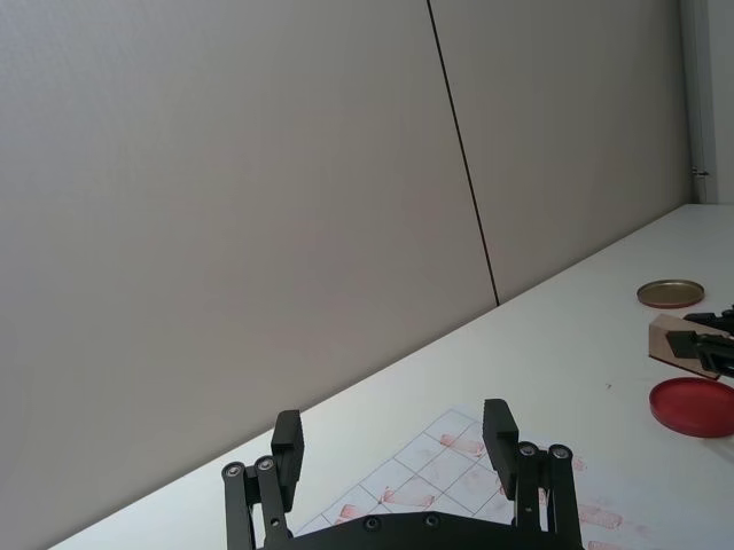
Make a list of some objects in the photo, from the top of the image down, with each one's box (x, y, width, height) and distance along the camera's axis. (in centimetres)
gold metal lid: [637, 280, 67, 28]; 51.3 cm
red lid: [649, 378, 85, 60]; 34.4 cm
white grid paper: [296, 409, 408, 141]; 35.6 cm

